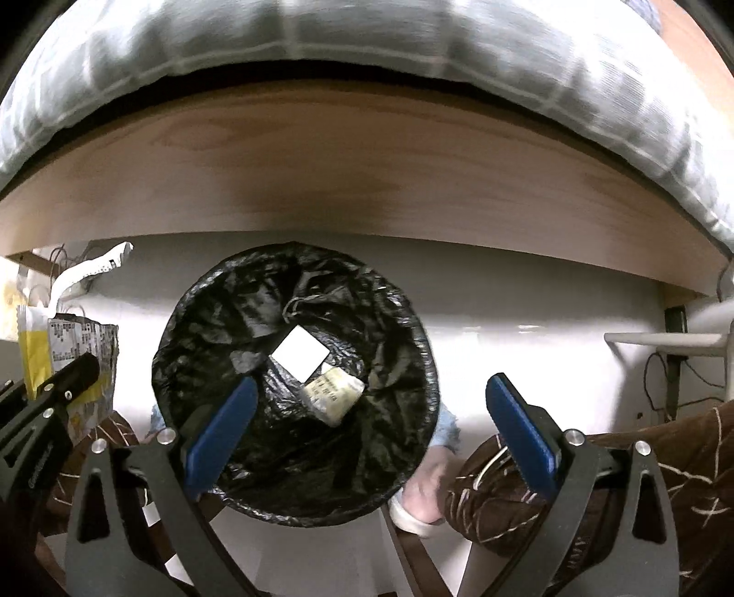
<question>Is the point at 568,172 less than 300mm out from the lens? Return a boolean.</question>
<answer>True</answer>
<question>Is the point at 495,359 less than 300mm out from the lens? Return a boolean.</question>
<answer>False</answer>
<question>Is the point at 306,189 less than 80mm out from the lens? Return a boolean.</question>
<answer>False</answer>
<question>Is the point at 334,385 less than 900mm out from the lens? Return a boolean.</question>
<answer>True</answer>
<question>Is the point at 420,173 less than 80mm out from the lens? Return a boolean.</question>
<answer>False</answer>
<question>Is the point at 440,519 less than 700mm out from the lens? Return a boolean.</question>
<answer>True</answer>
